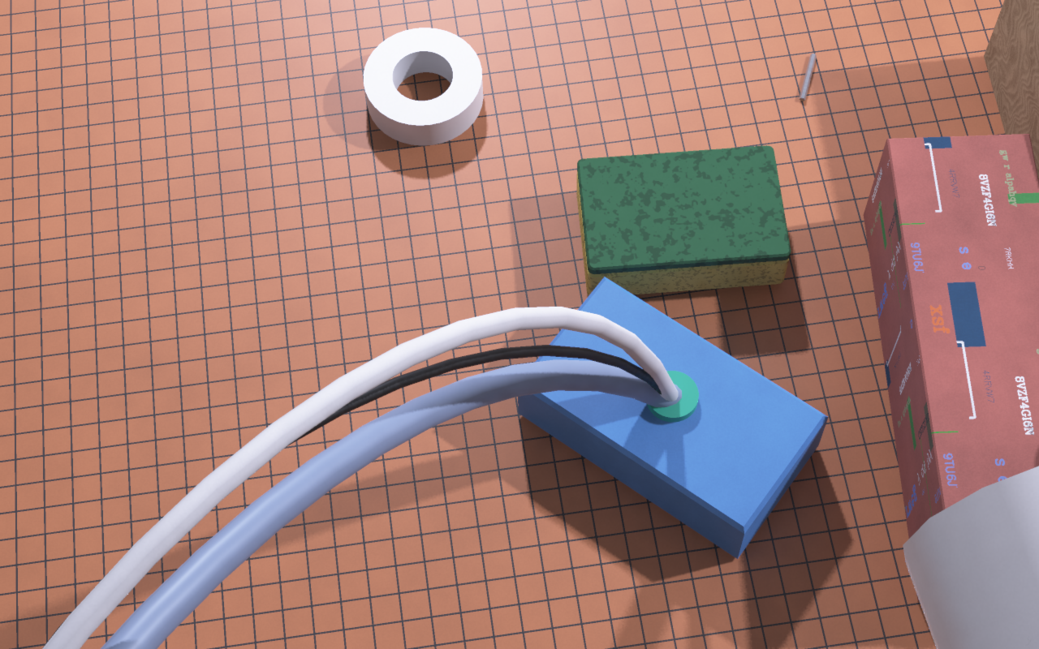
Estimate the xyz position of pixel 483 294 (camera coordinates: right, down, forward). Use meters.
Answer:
(-0.018, -0.015, 0.864)

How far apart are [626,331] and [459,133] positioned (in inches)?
9.65

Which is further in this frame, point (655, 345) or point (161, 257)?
point (161, 257)

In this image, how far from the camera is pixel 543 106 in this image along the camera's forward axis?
91.6 centimetres

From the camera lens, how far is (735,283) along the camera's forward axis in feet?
2.813

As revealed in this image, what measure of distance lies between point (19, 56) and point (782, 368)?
0.445m

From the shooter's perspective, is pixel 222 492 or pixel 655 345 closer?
pixel 222 492

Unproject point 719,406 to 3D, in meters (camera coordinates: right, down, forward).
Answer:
(0.092, 0.038, 0.793)

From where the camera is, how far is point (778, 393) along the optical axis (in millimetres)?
795

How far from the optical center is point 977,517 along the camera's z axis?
16.83 inches

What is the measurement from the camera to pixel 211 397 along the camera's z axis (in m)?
0.840

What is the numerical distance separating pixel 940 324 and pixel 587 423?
0.165 metres

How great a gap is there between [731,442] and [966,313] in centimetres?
12.0

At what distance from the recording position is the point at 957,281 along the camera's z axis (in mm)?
781

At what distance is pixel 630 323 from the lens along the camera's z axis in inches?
32.02

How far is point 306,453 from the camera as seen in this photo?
2.709 feet

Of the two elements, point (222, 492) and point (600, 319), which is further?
point (600, 319)
